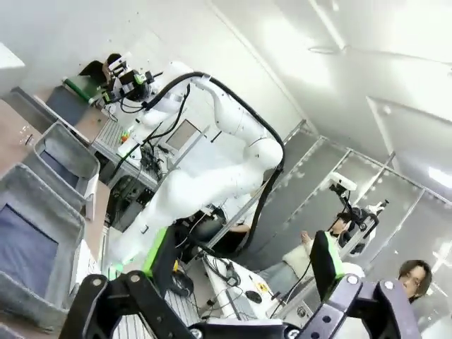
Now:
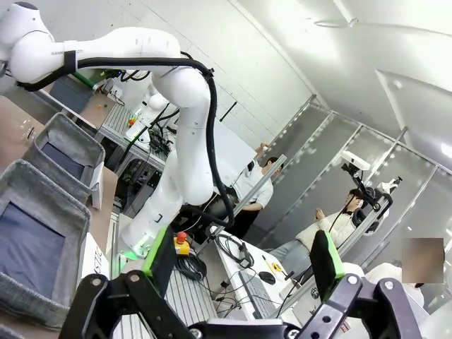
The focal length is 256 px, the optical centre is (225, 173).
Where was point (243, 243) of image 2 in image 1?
[230, 262]
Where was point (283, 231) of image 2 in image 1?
[269, 253]
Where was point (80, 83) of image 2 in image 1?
[77, 96]
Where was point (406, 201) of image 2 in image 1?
[392, 224]
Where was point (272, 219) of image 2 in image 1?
[259, 242]
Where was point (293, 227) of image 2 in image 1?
[279, 249]
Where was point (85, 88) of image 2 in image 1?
[81, 101]
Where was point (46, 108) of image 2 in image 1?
[39, 117]
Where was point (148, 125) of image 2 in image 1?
[140, 142]
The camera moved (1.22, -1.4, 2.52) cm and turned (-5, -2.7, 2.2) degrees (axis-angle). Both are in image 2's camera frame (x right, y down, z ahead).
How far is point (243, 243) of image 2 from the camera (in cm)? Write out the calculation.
Same point in image 1: (230, 262)
Lens distortion: small
Corrected for the turn = (230, 262) rotated by (5, 2.7, -2.2) degrees = (245, 237)
Parallax in y = 237 - 243 = -6 px, too small to triangulate
Estimated depth ≈ 133.5 cm
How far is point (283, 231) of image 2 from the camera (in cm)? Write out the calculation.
Same point in image 1: (269, 253)
Lens distortion: small
Corrected for the turn = (269, 253) rotated by (5, 2.7, -2.2) degrees = (283, 228)
Parallax in y = 228 - 231 = -3 px, too small to triangulate
Estimated depth ≈ 275.0 cm
